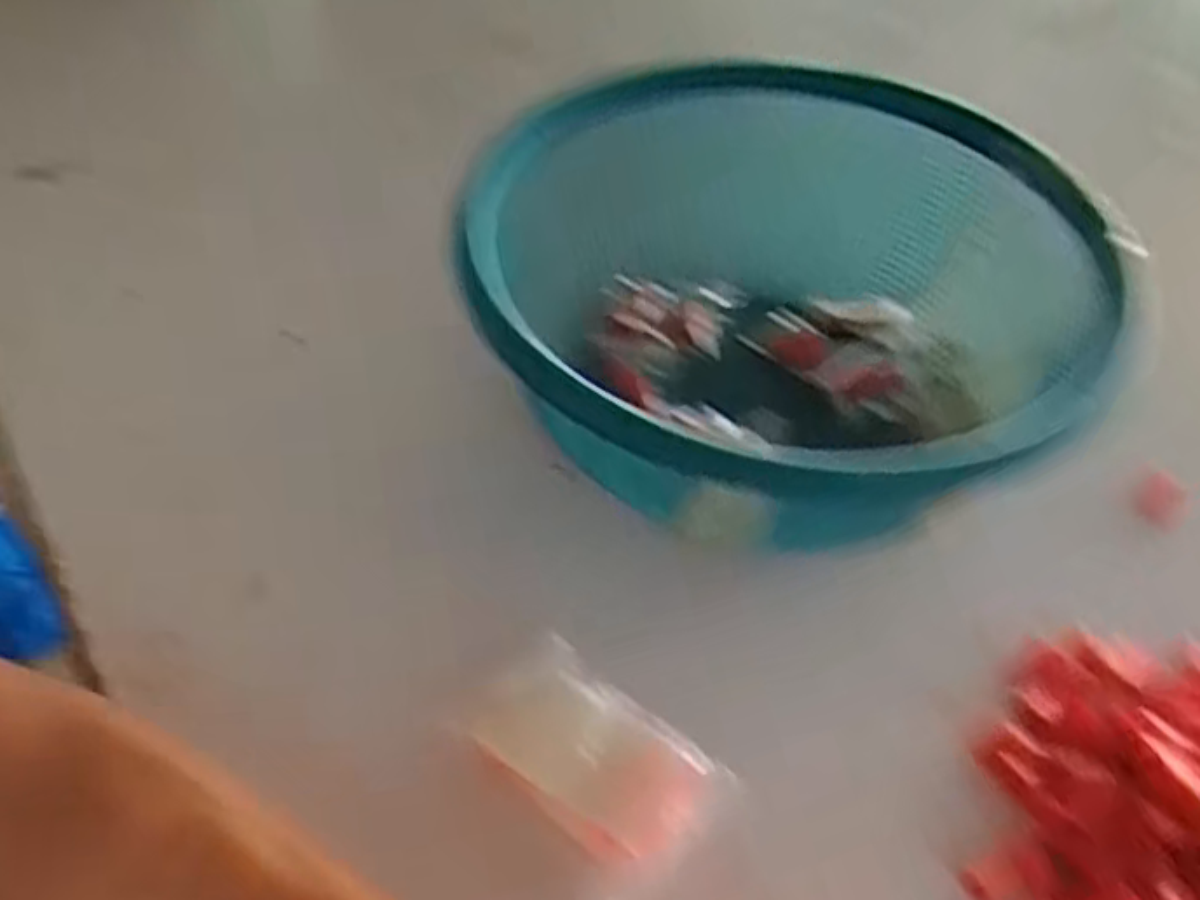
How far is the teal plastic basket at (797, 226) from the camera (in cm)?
47.0
